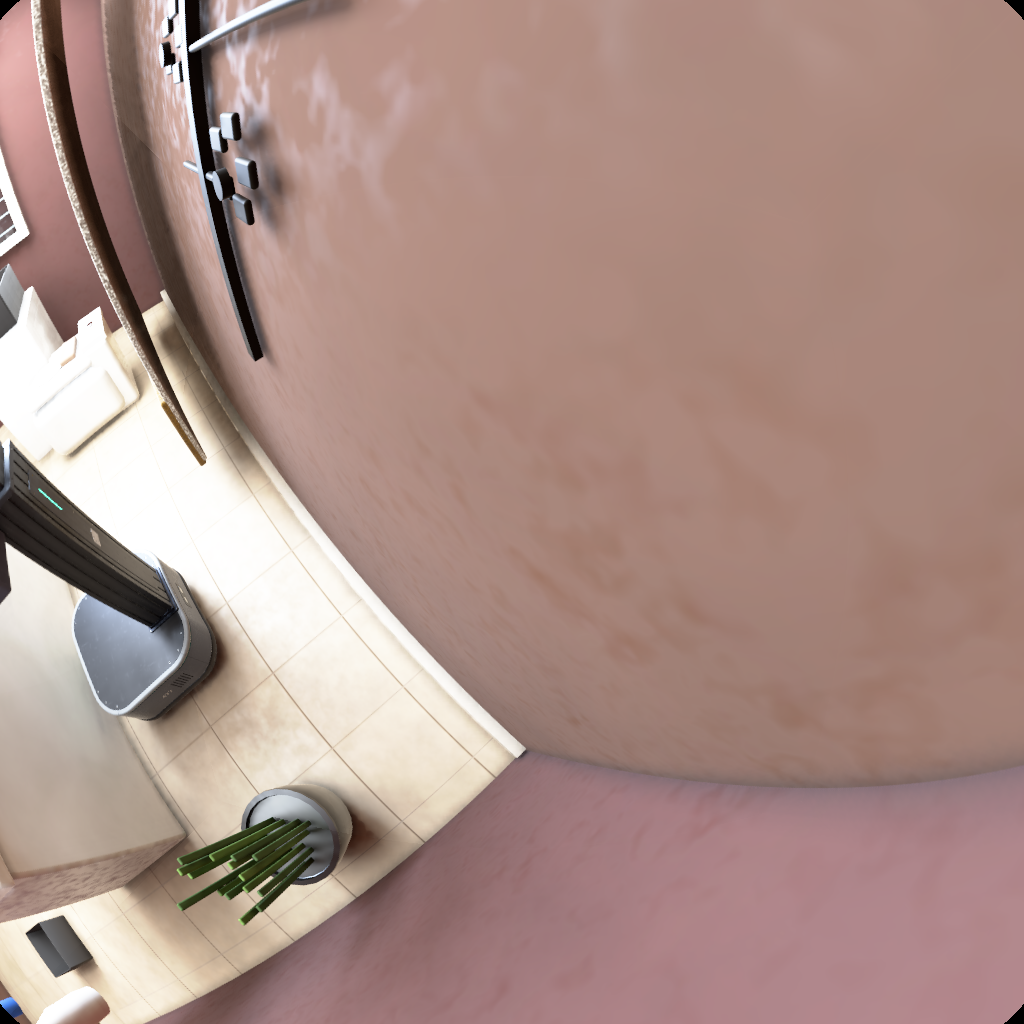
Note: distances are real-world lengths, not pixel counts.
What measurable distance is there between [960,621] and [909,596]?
26 mm

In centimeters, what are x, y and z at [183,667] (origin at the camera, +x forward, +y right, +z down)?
(96.2, -98.7, 46.7)

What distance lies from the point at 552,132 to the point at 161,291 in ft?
10.88

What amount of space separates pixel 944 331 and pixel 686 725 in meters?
0.33

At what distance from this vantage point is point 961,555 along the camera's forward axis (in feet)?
0.28

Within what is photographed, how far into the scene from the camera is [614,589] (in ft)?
0.85

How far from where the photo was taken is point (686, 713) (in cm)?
29.0

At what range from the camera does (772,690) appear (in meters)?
0.20

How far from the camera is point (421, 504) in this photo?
1.394 feet

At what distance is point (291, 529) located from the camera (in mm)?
1462

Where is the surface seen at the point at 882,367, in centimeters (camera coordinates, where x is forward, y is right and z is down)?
(8.3, 10.3, -4.0)

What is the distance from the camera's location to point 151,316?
1923 millimetres

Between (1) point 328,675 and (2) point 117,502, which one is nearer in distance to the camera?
(1) point 328,675

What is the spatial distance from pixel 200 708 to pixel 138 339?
1.19m

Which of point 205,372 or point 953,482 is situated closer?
point 953,482

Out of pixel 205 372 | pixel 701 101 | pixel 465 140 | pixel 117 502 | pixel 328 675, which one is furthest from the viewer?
pixel 205 372

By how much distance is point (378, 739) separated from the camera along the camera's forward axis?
1.18 meters

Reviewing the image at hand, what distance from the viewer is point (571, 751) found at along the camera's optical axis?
705 mm

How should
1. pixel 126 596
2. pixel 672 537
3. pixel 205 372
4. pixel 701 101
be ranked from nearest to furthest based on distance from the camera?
pixel 701 101, pixel 672 537, pixel 126 596, pixel 205 372

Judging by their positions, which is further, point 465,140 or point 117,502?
point 117,502

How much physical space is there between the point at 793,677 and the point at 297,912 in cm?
159.7

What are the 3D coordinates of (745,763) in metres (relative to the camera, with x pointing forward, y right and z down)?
(0.269, 0.189, 0.204)

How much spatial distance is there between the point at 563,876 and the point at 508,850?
0.815 ft
